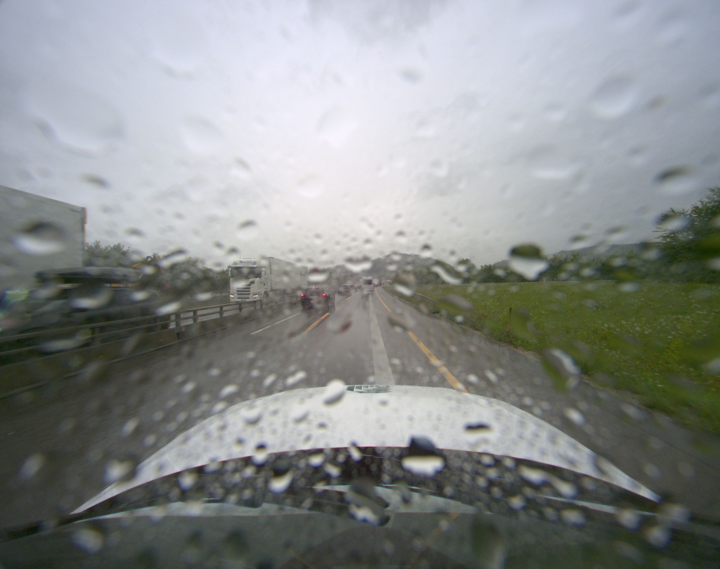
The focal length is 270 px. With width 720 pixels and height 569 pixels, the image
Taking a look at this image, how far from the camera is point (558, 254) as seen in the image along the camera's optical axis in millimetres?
51625

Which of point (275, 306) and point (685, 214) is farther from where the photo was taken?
point (685, 214)

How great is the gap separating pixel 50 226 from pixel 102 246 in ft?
5.07

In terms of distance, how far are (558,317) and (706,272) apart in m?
27.3

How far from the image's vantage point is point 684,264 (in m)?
27.1

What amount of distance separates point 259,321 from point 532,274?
55.8 meters

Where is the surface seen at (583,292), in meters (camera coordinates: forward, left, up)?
(20.52, -16.64, -0.76)

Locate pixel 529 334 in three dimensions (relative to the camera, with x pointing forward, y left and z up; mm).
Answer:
(7097, -4319, -1354)

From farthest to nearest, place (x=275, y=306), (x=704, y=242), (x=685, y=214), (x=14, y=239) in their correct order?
(x=685, y=214) > (x=704, y=242) > (x=275, y=306) > (x=14, y=239)

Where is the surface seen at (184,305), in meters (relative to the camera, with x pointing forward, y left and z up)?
(8.08, 5.43, -0.66)

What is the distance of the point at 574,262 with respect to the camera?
1916 inches

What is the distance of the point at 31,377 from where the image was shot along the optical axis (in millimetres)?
4188

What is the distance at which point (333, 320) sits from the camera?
54.2 feet

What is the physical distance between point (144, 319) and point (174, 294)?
6.56ft

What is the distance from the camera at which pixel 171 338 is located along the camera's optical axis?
721 centimetres

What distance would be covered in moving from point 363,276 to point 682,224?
3505cm

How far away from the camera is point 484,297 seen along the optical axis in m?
22.1

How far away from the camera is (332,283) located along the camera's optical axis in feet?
54.1

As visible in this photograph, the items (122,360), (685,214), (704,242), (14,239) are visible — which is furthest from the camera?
(685,214)

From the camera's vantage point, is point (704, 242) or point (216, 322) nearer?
point (216, 322)

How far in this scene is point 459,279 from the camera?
72976 millimetres

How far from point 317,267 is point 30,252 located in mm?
10953
